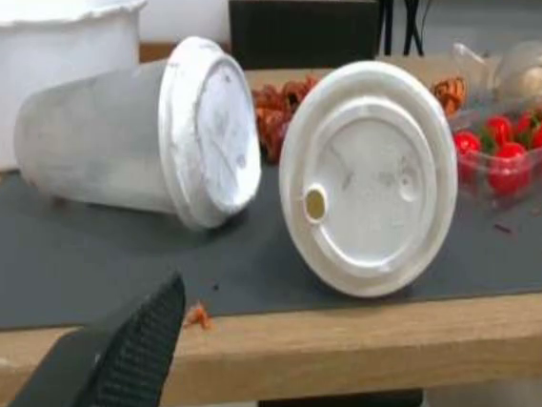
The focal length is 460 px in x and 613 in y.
> how long the frosted cup near (155, 135) in real life
A) 26 centimetres
B) 15 centimetres
B
> Give the depth of the frosted cup near (155, 135) relative to the camera.
A) 15 centimetres
B) 43 centimetres
C) 25 centimetres
C
